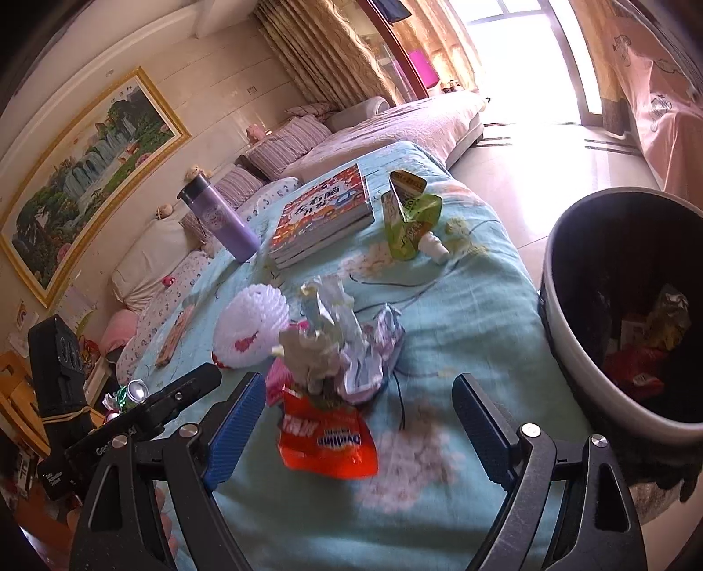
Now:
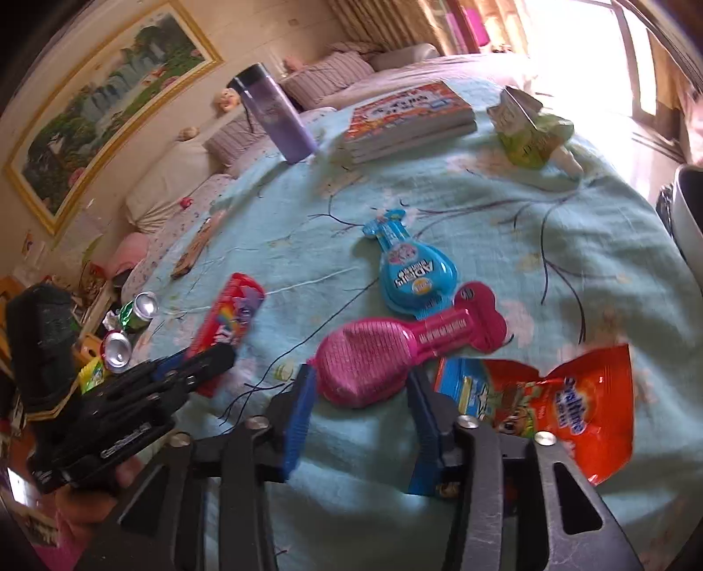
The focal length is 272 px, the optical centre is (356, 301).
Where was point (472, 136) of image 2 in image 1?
[367, 229]
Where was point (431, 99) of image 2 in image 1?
[340, 192]
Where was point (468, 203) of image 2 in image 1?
hidden
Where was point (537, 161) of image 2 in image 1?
[411, 251]
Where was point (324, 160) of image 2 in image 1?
[260, 263]
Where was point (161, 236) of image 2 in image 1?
[148, 315]
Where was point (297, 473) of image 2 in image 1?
[232, 509]
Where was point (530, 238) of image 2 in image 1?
hidden
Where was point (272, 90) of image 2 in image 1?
[214, 199]
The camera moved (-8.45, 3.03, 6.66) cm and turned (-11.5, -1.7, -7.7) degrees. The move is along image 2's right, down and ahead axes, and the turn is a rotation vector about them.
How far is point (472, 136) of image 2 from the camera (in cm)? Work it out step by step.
Same point in image 1: (367, 229)
Lens distortion: too large to triangulate
Estimated depth ≈ 23.1 cm
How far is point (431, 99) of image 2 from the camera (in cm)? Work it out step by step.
Same point in image 1: (340, 192)
Lens distortion: too large to triangulate
Estimated depth ≈ 27.6 cm
